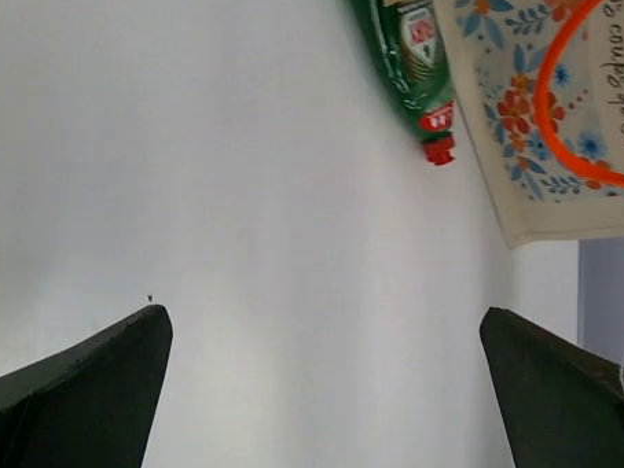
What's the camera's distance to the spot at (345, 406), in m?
0.460m
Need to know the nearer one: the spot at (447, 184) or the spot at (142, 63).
The spot at (142, 63)
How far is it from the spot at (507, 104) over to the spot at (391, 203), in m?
0.162m
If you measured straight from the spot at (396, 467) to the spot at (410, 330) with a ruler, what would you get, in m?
0.131m
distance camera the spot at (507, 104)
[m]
0.534m
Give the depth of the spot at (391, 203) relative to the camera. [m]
0.503m
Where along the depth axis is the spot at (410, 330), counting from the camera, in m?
0.513m
